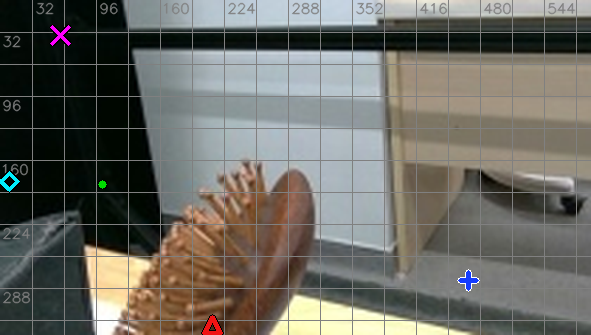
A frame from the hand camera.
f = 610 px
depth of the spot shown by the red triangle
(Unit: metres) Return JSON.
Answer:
{"value_m": 0.18}
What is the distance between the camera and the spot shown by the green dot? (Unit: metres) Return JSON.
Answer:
{"value_m": 1.55}
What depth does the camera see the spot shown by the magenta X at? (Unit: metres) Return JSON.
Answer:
{"value_m": 1.44}
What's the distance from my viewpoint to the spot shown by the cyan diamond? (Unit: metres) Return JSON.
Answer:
{"value_m": 1.56}
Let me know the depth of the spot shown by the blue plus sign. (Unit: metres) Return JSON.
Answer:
{"value_m": 1.55}
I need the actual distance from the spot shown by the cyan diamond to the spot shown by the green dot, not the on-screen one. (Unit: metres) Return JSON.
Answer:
{"value_m": 0.24}
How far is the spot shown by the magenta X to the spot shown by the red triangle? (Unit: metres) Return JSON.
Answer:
{"value_m": 1.41}
